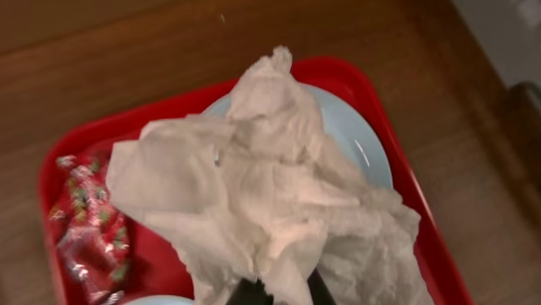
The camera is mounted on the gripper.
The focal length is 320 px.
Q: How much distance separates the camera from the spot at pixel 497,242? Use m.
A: 0.287 m
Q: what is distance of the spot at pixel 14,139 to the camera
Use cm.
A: 28.8 cm
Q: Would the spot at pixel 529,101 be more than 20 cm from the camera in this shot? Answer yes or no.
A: yes
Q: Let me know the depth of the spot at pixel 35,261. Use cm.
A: 26.6 cm
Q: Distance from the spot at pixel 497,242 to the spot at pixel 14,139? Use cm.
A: 44.2 cm
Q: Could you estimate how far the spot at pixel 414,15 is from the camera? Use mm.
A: 343 mm
